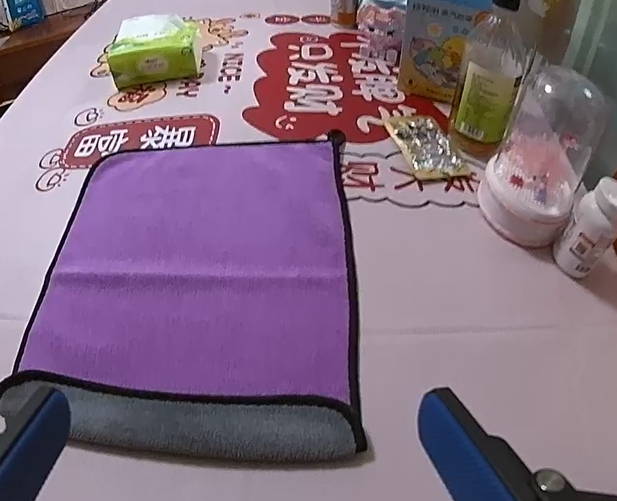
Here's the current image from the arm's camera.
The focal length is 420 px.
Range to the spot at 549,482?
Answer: 0.068 m
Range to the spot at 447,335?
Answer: 0.340 m
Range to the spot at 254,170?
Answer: 0.446 m
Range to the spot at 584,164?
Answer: 0.345 m
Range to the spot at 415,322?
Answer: 0.347 m
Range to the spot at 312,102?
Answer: 0.541 m
